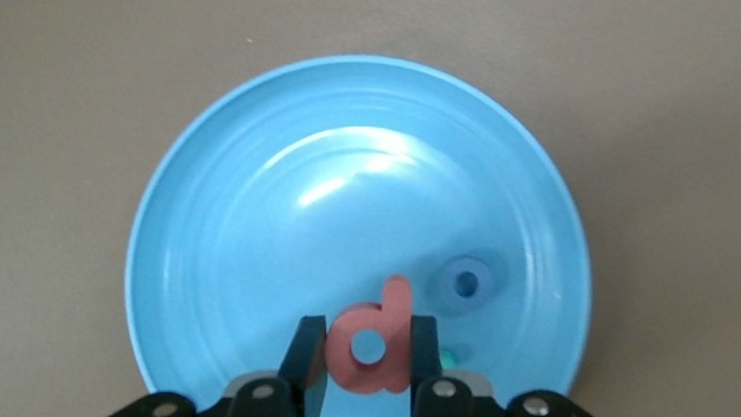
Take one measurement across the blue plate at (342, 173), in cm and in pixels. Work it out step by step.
True size ≈ 19.0 cm
Opposite edges: (132, 234), (581, 226)
Apparent size = sqrt((581 - 132)^2 + (234 - 226)^2) = 449 px
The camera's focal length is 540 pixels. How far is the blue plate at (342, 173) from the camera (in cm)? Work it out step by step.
Depth = focal length * true size / apparent size = 540 * 19.0 / 449 = 22.9 cm
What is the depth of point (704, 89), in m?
0.25
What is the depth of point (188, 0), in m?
0.26
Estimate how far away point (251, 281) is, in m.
0.25
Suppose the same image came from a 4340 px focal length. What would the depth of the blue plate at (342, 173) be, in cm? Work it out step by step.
Depth = focal length * true size / apparent size = 4340 * 19.0 / 449 = 183.7 cm
